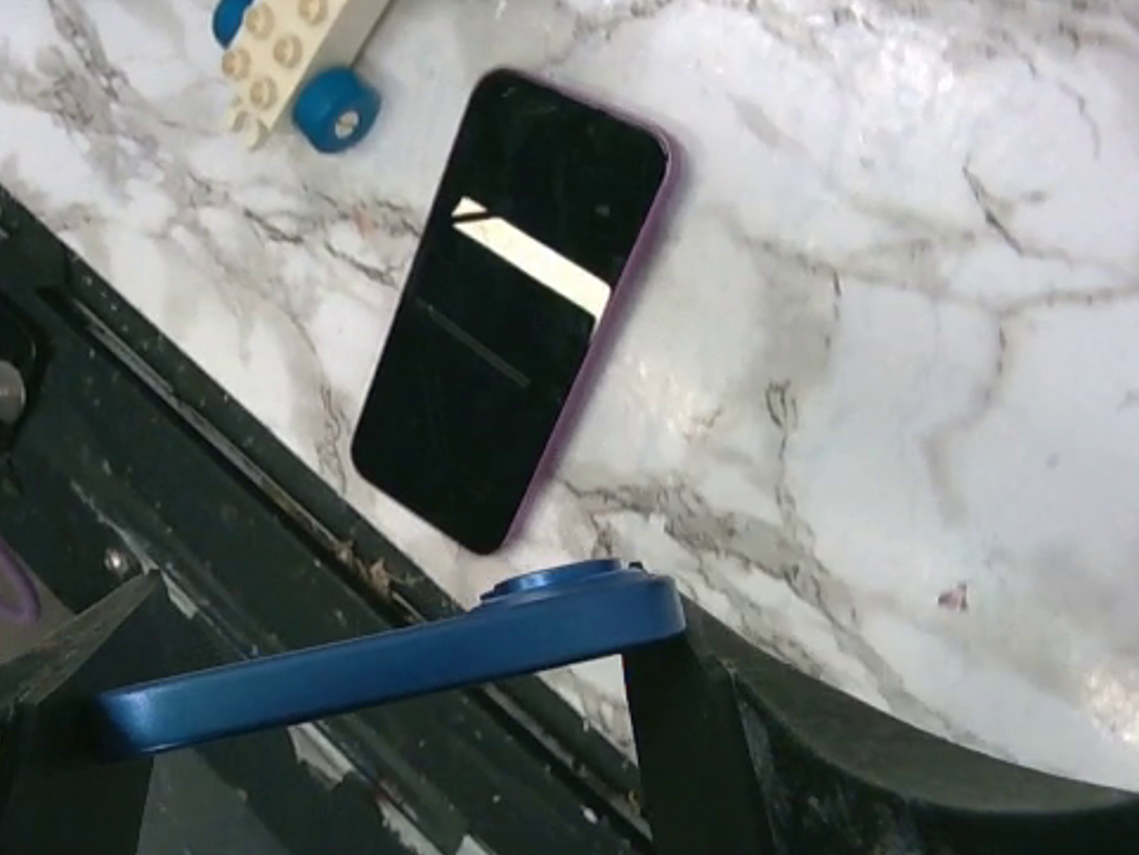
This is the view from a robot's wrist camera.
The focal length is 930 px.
How far does the camera sit from the phone in metres? Answer: approximately 0.275 m
how far is the phone located at (556, 183) from the toy brick car located at (294, 29) in real life
(in metres) Answer: approximately 0.100 m
What's your best estimate of how long the phone is in metres? Answer: approximately 0.144 m
